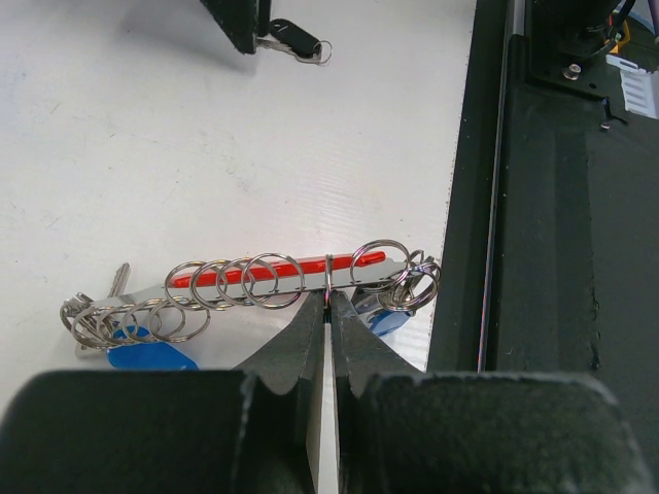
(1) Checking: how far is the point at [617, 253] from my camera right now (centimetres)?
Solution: About 26.8 cm.
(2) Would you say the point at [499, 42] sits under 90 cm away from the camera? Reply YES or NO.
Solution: YES.
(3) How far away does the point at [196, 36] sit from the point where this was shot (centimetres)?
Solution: About 30.4 cm.
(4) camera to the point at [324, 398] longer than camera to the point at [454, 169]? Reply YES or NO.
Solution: NO.
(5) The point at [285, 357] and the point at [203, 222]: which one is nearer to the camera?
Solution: The point at [285, 357].
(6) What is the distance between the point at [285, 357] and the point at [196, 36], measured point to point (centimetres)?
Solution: About 30.2 cm.
